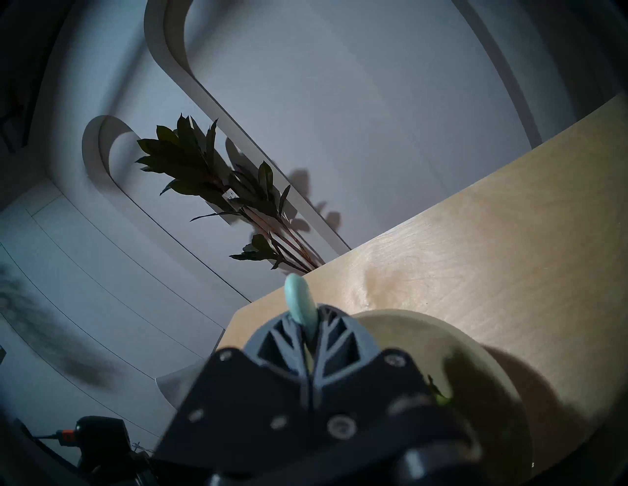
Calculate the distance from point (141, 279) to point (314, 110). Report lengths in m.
around 2.10 m
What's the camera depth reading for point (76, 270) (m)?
around 1.68 m
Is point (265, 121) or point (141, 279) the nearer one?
point (265, 121)
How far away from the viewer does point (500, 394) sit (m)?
around 0.10 m
